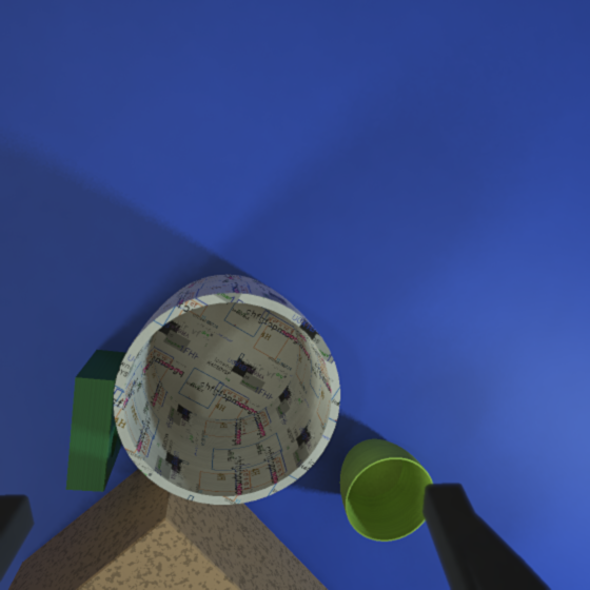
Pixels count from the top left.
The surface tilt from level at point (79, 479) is 0°.
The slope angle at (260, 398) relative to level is 0°.
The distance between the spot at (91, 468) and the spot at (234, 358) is 0.102m.
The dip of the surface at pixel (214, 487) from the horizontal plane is 89°.
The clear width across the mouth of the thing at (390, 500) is 0.057m.
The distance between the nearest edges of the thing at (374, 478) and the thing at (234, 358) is 0.054m.
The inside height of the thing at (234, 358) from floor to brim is 0.080m.
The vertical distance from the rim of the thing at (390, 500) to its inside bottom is 0.038m.
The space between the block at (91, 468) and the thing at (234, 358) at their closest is 0.008m.
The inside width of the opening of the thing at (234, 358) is 0.100m.
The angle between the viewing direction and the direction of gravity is 14°.
